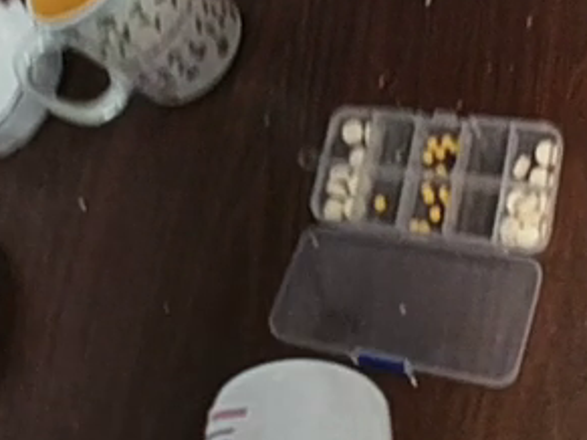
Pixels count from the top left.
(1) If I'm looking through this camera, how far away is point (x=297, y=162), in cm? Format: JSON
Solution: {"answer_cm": 39.8}
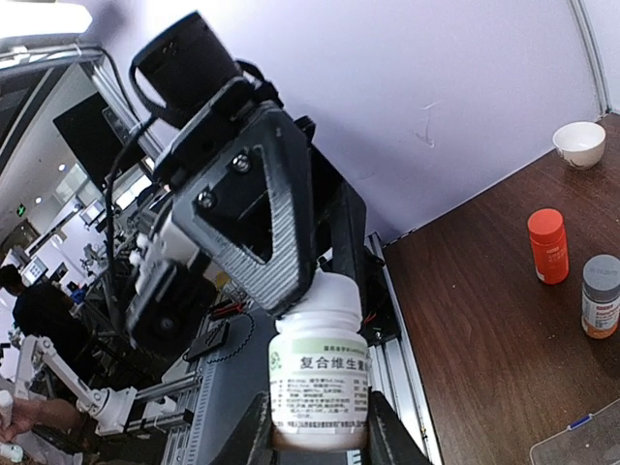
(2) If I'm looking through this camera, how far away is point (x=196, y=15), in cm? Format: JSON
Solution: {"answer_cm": 16.4}
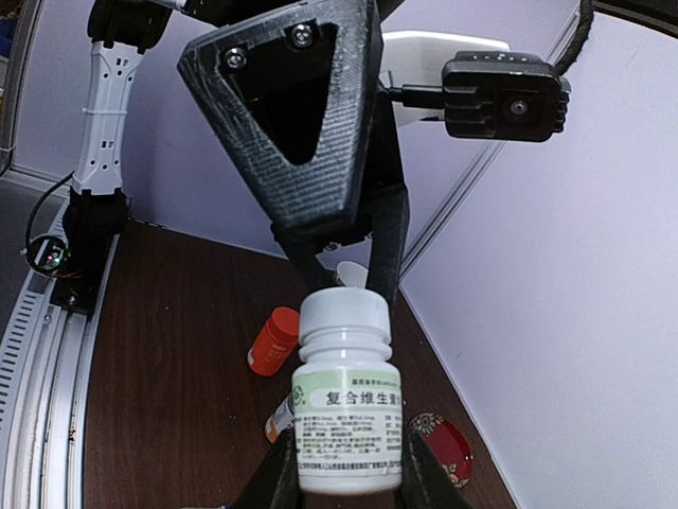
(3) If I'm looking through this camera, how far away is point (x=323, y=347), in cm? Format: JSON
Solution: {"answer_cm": 8.6}
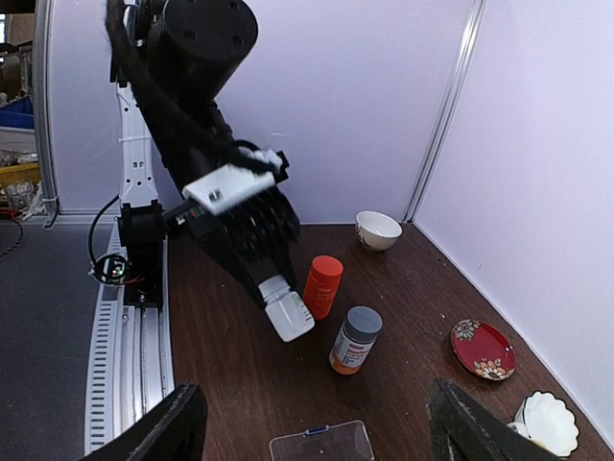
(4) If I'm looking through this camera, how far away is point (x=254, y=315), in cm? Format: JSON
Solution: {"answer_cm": 53.8}
